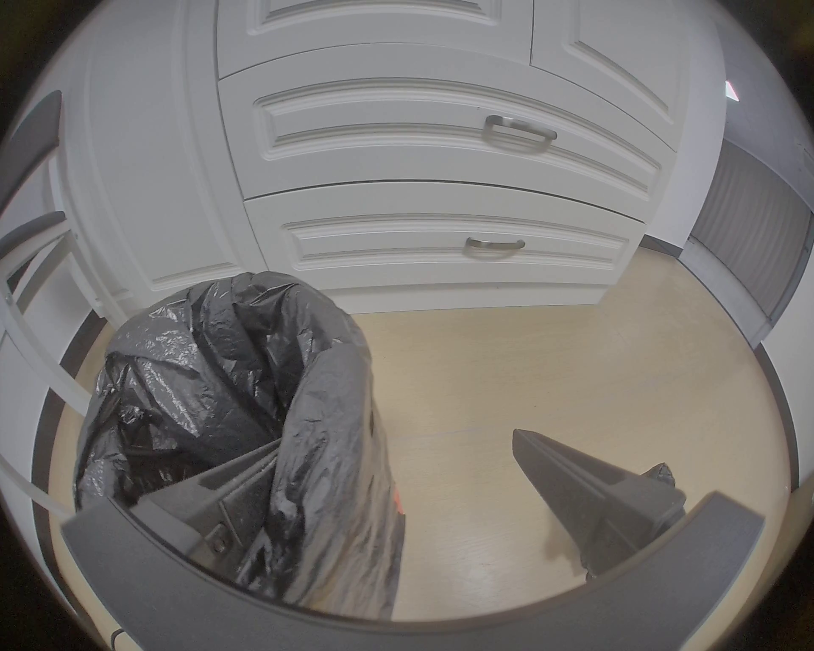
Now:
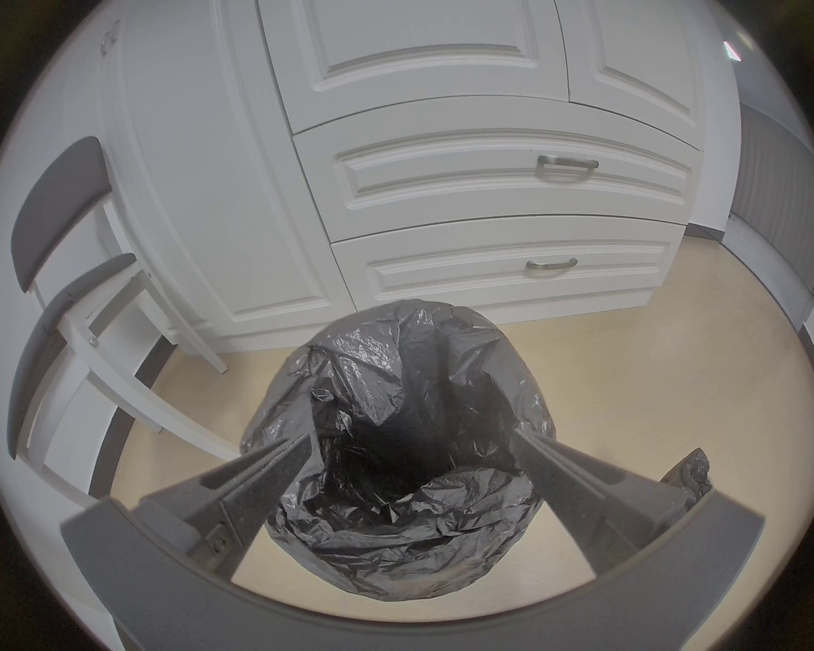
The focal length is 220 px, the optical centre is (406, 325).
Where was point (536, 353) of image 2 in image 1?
[473, 342]
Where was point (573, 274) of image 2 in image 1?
[520, 258]
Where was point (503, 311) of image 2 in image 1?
[438, 294]
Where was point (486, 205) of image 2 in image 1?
[421, 165]
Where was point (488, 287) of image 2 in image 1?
[421, 263]
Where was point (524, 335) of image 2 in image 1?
[461, 322]
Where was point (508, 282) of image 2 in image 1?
[445, 260]
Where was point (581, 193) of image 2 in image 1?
[535, 166]
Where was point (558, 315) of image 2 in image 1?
[501, 305]
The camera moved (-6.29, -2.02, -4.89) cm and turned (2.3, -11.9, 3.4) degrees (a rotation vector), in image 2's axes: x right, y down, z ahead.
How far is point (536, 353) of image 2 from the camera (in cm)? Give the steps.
In image 1: (473, 342)
Lens distortion: too large to triangulate
Estimated depth ≈ 42.9 cm
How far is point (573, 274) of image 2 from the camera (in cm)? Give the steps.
In image 1: (520, 258)
Lens distortion: too large to triangulate
Estimated depth ≈ 38.0 cm
